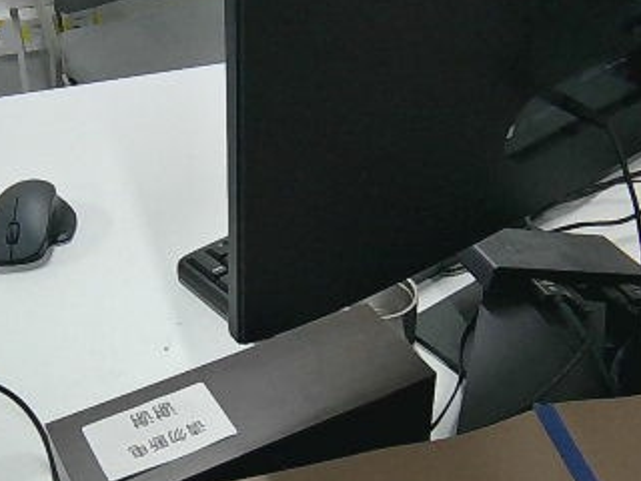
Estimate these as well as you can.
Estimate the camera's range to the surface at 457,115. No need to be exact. 49 centimetres
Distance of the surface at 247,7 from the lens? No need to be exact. 37 centimetres
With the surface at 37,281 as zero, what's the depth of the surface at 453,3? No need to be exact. -32 centimetres
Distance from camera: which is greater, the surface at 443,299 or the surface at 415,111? The surface at 443,299
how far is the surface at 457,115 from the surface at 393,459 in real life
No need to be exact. 18 centimetres
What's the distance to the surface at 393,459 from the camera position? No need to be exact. 47 centimetres
